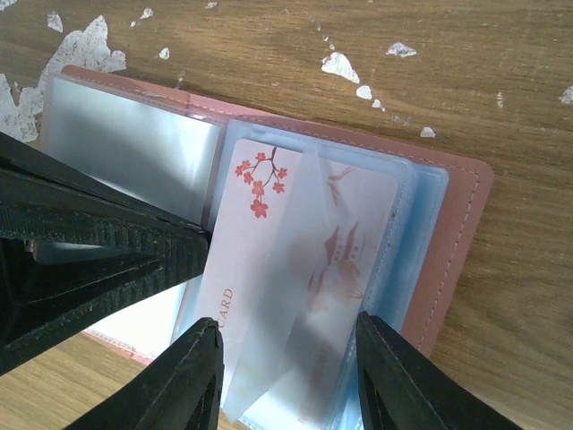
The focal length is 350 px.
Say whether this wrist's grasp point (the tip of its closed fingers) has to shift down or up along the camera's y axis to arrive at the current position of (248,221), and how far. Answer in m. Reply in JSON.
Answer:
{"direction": "up", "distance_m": 0.031}

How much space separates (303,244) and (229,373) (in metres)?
0.051

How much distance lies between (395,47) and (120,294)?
0.115 metres

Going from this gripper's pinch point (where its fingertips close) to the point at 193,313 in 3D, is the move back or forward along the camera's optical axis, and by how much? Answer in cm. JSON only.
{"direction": "forward", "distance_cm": 2.5}

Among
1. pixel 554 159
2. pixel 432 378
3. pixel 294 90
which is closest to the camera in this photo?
pixel 432 378

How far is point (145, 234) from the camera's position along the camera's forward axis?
104mm

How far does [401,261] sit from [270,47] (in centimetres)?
8.3

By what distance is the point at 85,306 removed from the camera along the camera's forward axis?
10.6cm

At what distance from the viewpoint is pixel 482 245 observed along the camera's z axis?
4.05 inches

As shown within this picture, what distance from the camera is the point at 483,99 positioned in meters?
0.100

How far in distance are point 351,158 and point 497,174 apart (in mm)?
43

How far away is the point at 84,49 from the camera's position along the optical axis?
0.144 metres

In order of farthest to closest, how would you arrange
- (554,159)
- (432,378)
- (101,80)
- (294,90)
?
(101,80) → (294,90) → (554,159) → (432,378)

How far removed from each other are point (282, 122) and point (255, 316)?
0.065m

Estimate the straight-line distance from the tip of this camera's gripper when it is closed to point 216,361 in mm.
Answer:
22

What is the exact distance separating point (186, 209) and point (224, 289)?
0.033 m

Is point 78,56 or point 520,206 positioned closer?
point 520,206

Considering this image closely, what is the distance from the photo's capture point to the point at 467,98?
10.2 cm

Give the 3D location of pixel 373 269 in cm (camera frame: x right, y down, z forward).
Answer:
(2.4, 1.4, 9.6)

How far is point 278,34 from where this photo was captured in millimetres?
118

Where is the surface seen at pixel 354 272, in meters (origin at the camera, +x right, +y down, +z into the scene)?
(0.018, 0.016, 0.098)

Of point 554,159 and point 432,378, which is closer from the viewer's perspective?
point 432,378

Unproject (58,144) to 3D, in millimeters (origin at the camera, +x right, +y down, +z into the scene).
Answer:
(-87, -27, 131)

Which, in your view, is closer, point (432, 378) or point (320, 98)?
point (432, 378)

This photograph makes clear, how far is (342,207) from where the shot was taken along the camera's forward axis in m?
0.098

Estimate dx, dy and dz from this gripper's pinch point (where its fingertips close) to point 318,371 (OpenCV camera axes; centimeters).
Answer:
(0.8, 1.3, 0.7)

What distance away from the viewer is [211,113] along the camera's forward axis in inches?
4.87
